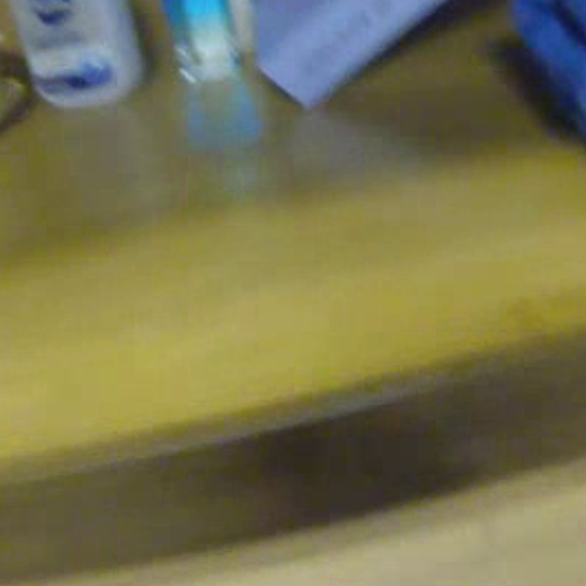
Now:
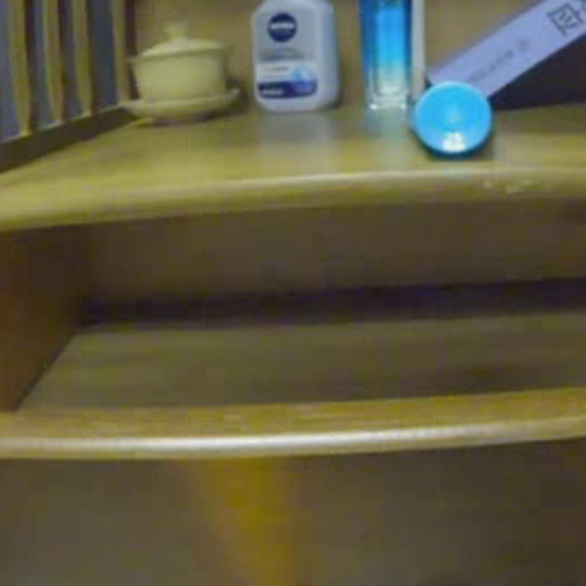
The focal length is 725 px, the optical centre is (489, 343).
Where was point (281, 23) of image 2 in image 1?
[51, 0]
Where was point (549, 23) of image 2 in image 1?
out of view
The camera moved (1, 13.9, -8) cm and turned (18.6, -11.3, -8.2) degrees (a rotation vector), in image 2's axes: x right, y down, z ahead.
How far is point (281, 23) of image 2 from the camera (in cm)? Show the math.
In image 1: (51, 0)
Lens distortion: too large to triangulate
Depth by eye ≈ 45.3 cm
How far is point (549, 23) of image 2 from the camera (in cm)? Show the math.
In image 1: out of view, so can't triangulate
Depth by eye ≈ 41.0 cm
